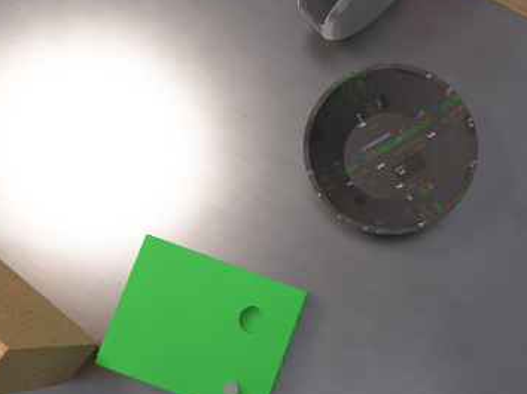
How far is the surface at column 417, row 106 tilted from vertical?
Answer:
42°
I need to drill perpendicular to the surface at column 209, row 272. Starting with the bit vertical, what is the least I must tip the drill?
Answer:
0°
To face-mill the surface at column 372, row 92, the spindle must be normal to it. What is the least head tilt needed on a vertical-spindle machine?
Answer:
49°
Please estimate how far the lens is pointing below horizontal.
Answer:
79°
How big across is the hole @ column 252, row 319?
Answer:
1.8 cm
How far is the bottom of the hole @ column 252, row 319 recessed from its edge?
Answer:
0.7 cm
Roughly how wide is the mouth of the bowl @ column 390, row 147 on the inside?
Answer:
11.2 cm
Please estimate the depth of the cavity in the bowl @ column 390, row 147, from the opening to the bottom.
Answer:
2.8 cm
